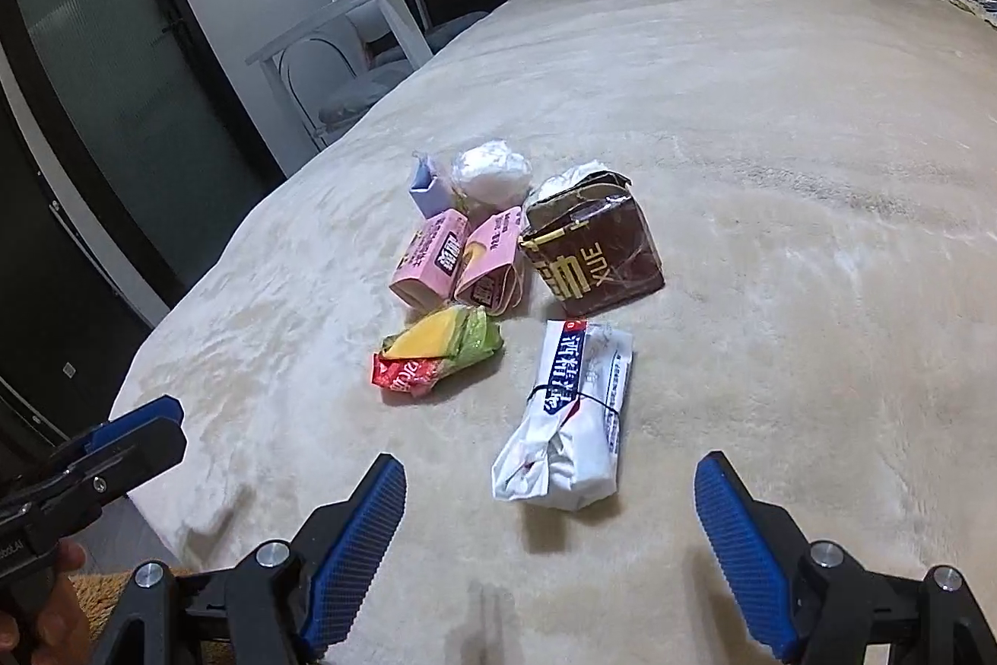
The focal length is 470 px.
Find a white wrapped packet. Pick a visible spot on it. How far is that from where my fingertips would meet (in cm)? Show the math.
Where the fingertips would meet: at (549, 472), depth: about 12.9 cm
White wrapped packet: at (571, 421), depth: about 16.2 cm
Ahead = object depth - fingertip depth = 16.2 - 12.9 = 3.3 cm
Right of the fingertips: about 0.8 cm
Down from the fingertips: about -0.9 cm
Total distance = sqrt(ahead^2 + right^2 + down^2) = sqrt(3.3^2 + 0.8^2 + (-0.9)^2) = 3.5 cm
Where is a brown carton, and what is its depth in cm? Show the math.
Pixel: (594, 253)
Edge pixels: (530, 265), (646, 218)
Size in pixels = sqrt((646 - 530)^2 + (265 - 218)^2) = 125 px
Actual size: about 5.8 cm
Depth = focal length * actual size / size in pixels = 470 * 5.8 / 125 = 21.8 cm
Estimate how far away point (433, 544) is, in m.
0.183
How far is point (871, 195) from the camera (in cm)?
21.6
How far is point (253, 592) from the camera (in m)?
0.059
